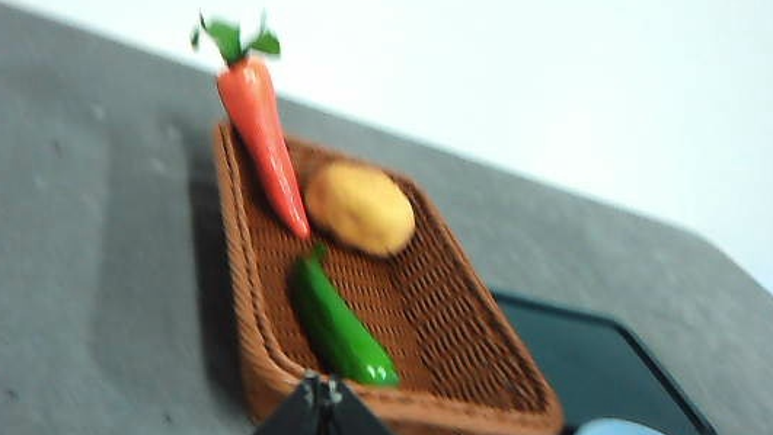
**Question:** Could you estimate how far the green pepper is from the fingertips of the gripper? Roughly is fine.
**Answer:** 26 cm.

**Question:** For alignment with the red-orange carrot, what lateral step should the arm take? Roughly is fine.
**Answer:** Left by 5 cm.

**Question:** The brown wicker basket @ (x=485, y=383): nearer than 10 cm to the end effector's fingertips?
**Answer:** No.

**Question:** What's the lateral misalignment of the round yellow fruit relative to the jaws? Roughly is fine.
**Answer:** Right by 3 cm.

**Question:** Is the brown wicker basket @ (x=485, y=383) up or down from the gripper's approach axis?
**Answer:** Down.

